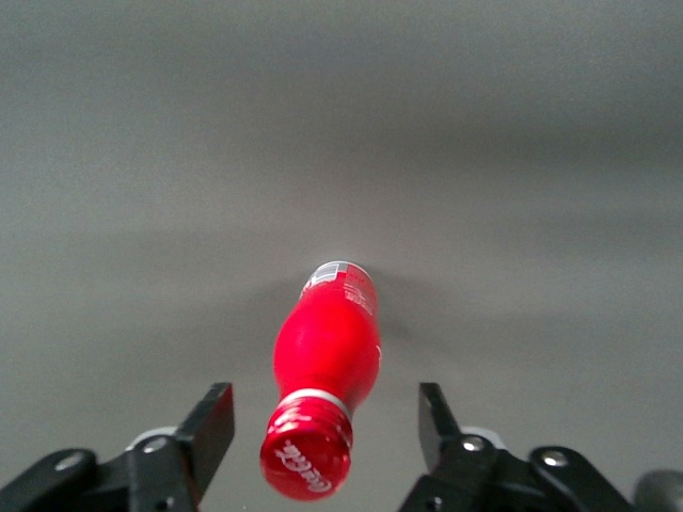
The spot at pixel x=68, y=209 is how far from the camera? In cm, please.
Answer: roughly 27.2 centimetres
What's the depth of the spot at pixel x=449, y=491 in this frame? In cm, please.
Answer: roughly 7.8 centimetres
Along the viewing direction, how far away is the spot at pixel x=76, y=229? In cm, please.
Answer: roughly 27.4 centimetres
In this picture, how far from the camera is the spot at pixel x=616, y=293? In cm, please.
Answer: roughly 27.8 centimetres
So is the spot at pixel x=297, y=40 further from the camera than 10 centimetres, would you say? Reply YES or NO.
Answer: YES
